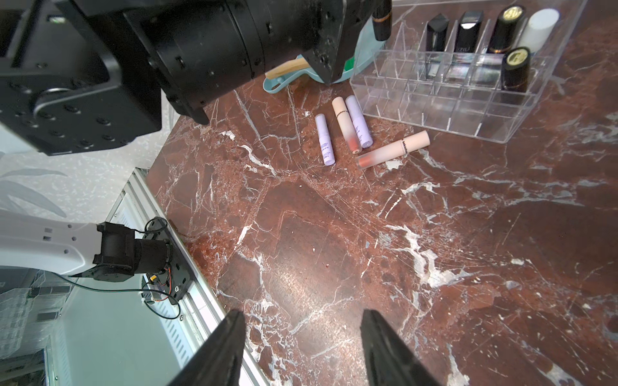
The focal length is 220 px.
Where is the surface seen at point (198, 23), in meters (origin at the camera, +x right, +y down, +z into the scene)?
(-0.059, -0.091, 0.125)

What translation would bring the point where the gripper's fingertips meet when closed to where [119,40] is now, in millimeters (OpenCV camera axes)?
(-93, -124, 16)

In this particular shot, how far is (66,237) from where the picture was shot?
30.8 cm

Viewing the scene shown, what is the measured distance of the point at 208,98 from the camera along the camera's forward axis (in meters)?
0.149

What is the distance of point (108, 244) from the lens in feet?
1.186

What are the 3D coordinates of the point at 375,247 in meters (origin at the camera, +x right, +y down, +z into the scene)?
(0.097, 0.064, 0.283)

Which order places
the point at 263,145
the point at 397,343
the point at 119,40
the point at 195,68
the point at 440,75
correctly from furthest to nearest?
the point at 263,145
the point at 440,75
the point at 195,68
the point at 119,40
the point at 397,343

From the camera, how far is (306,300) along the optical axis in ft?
1.020

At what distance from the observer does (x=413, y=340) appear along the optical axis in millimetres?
243

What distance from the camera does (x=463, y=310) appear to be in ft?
0.753

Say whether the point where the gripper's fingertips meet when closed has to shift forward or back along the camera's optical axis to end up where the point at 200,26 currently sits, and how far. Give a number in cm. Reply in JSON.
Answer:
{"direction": "forward", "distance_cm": 3.0}

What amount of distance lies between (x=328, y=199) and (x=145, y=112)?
245mm

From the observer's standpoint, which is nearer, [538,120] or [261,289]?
[538,120]

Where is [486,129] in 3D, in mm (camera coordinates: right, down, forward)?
(213, -69, 249)

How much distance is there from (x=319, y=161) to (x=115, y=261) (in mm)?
371

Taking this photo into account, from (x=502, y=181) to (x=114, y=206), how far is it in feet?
2.901

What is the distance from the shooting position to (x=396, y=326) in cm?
25.4

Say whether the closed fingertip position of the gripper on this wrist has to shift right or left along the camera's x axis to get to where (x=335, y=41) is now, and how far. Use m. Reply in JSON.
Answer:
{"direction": "right", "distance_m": 0.023}

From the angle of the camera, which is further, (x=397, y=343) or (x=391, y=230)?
(x=391, y=230)

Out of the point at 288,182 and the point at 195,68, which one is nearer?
the point at 195,68

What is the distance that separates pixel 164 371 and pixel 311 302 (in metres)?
0.333

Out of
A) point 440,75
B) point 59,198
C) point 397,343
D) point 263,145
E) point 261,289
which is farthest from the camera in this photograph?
point 59,198

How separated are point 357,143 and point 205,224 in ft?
1.089

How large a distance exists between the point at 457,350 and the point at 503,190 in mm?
165

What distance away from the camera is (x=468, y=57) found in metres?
0.236

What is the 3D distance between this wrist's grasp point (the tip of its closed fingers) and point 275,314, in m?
0.266

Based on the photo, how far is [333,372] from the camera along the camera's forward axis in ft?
0.899
